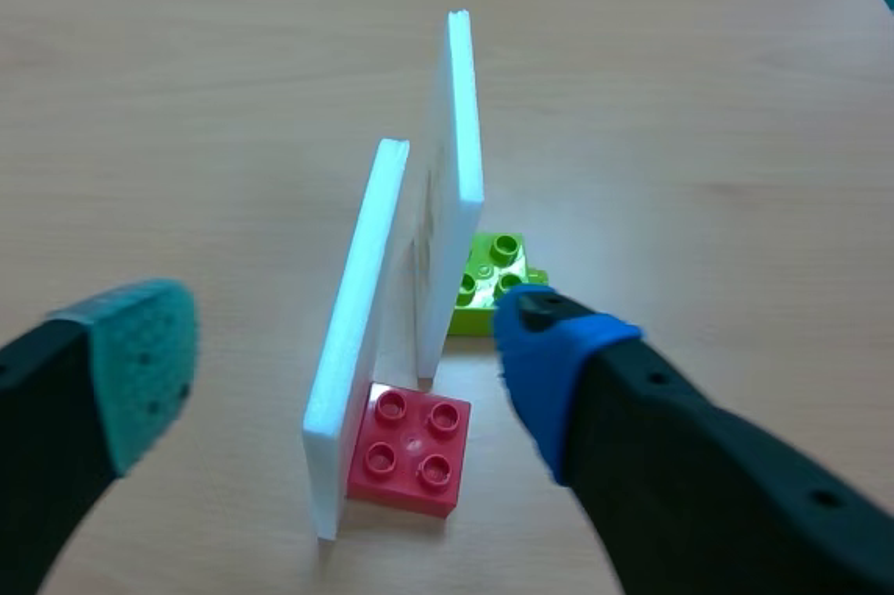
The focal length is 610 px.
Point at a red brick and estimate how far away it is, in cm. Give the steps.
Position in the image: (410, 447)
Edges: (398, 508), (424, 392)
Size in the image = sqrt((424 - 398)**2 + (508 - 392)**2) = 119 px
Physical size ~ 3.6 cm
Depth = focal length * physical size / size in the image = 610 * 3.6 / 119 = 18.5 cm
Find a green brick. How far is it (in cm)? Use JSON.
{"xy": [488, 285], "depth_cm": 21.6}
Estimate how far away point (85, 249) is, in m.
0.24
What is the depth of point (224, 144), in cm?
27.2
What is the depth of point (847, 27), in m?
0.33
